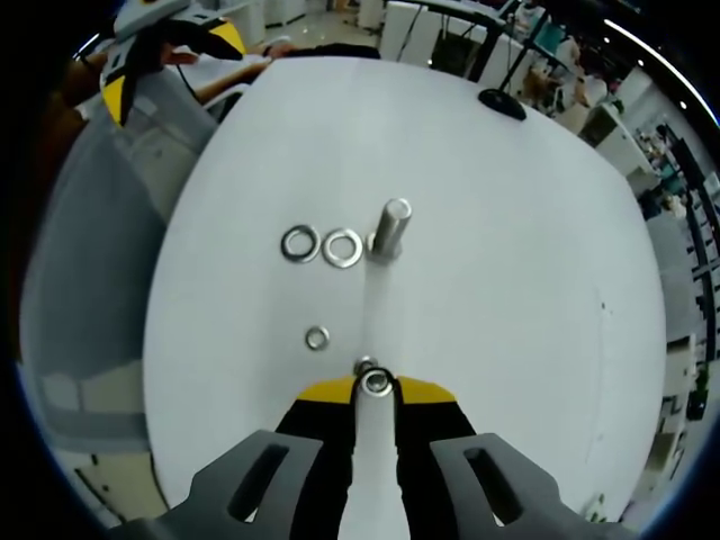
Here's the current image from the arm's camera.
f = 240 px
how far is it the spot at pixel (251,253) to the spot at pixel (431,280)
A) 0.162 metres
B) 0.432 metres
C) 0.099 metres
D) 0.264 metres
A
I need to know which is nearer the camera, the spot at pixel (195,437) or the spot at pixel (174,245).
A) the spot at pixel (195,437)
B) the spot at pixel (174,245)
A
Please report the distance between the lens and the spot at pixel (514,122).
A) 0.324 metres
B) 0.113 metres
C) 0.066 metres
D) 0.191 metres
A
Give the depth of the spot at pixel (270,273) relative to the camera.
A) 0.303 metres
B) 0.480 metres
C) 0.191 metres
D) 0.121 metres
C
Is the spot at pixel (251,253) located more distant from the camera compared to the spot at pixel (401,188)?
A) No
B) Yes
A
Measure the straight-line distance from the spot at pixel (195,437) to the spot at pixel (174,245).
A) 0.192 metres
B) 0.416 metres
C) 0.901 metres
A
